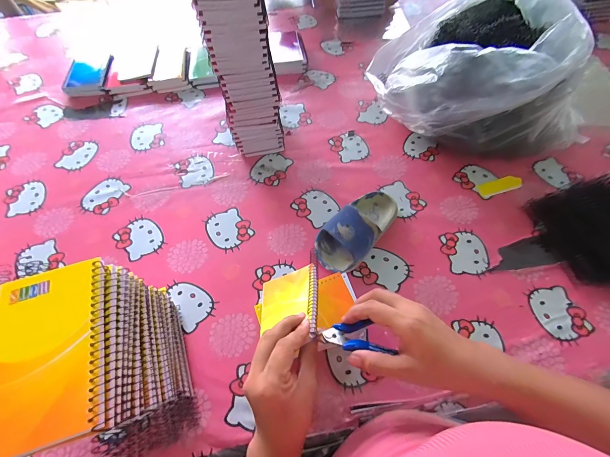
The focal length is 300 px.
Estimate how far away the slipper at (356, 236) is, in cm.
50.5
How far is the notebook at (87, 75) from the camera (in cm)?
75.6
